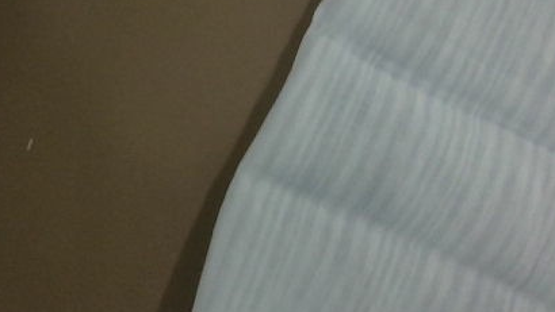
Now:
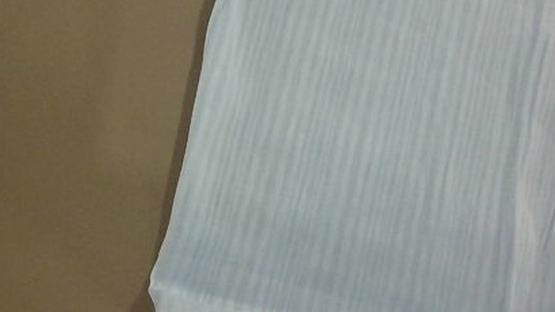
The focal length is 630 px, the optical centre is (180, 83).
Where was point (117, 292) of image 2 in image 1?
[256, 26]
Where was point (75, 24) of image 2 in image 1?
out of view
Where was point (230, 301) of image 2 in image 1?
[407, 73]
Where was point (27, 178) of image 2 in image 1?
out of view
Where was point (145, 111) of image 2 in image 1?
out of view
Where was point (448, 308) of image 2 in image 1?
out of view
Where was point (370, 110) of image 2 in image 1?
out of view
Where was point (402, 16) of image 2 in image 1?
out of view
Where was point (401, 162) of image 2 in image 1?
out of view
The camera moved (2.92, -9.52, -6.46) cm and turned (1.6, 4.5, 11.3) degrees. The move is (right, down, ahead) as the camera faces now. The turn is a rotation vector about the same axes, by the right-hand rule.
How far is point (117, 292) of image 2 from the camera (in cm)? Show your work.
Match in image 1: (256, 26)
Lens distortion: small
Without the rotation = (256, 26) rotated by (-1.6, -4.5, -11.3) degrees = (196, 35)
Shift in y = 35 - 292 = -257 px
Pixels from centre = 35 - 83 = -48 px
Depth = (focal length * move down - pixels from centre * move ahead) / shift = (630 * (-9.52) - (-48) * (-6.46)) / (-257) = (-5997.6 - 310.08) / (-257) = -6307.68 / (-257) = 24.5 cm
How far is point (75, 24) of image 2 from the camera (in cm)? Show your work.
Match in image 1: out of view, so can't triangulate
Estimated depth ~ 26.1 cm
